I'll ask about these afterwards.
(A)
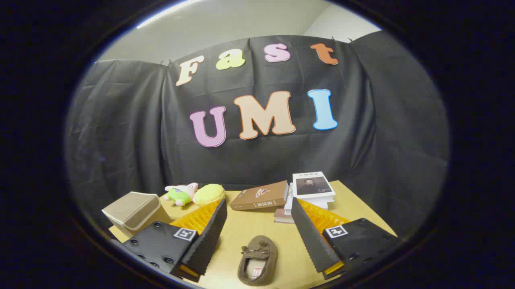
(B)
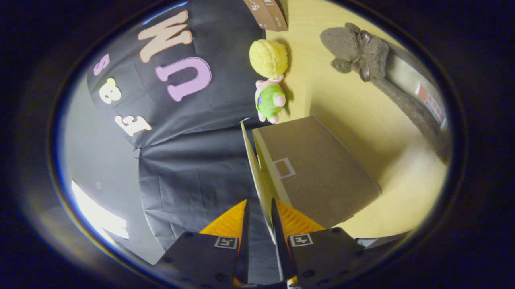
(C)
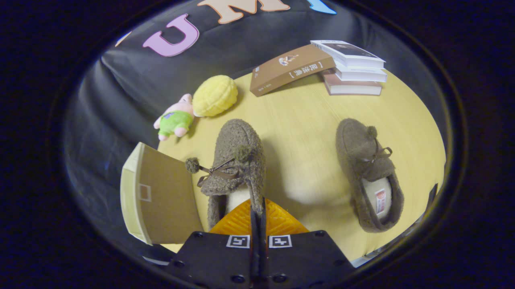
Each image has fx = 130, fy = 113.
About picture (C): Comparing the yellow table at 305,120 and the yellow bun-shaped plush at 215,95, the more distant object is the yellow bun-shaped plush.
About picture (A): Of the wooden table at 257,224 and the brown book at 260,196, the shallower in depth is the wooden table.
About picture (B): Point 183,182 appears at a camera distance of 0.88 m.
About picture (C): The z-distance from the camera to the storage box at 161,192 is 0.21 m.
